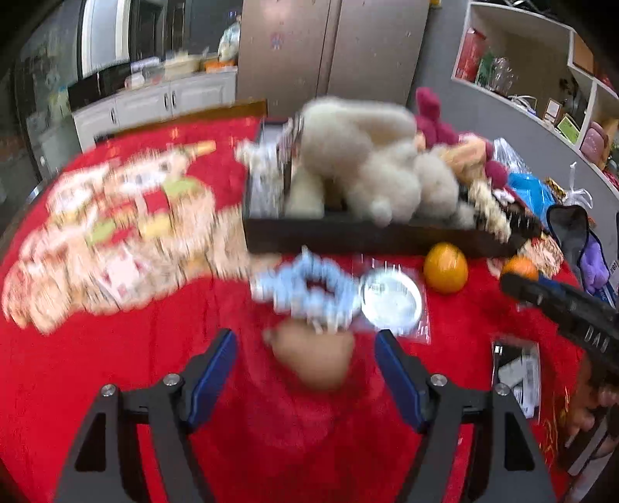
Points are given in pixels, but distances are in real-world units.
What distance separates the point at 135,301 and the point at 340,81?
48.71 inches

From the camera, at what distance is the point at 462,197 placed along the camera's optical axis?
0.188 metres

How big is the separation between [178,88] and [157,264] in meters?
1.591

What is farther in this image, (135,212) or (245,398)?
(135,212)

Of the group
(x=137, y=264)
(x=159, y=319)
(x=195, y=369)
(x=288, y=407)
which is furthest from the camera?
(x=137, y=264)

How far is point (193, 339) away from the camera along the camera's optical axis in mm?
125

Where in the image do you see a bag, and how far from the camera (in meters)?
(393, 300), 0.158 meters

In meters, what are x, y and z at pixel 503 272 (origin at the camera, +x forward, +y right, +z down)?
(0.134, 0.151, 0.004)

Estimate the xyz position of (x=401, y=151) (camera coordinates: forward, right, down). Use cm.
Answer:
(13.7, 6.5, -7.8)

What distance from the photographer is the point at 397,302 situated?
0.515 ft

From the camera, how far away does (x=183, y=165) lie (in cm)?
25.0

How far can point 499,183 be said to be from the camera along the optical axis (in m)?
0.224

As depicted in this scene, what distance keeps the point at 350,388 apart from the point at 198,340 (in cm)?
9.1

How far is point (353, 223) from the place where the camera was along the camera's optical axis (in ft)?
0.501

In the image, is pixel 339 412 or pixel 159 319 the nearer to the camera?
pixel 339 412

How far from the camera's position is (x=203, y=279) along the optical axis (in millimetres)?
152

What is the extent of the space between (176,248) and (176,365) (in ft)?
0.300

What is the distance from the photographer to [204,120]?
452 millimetres

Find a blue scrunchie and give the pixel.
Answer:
[305, 290]
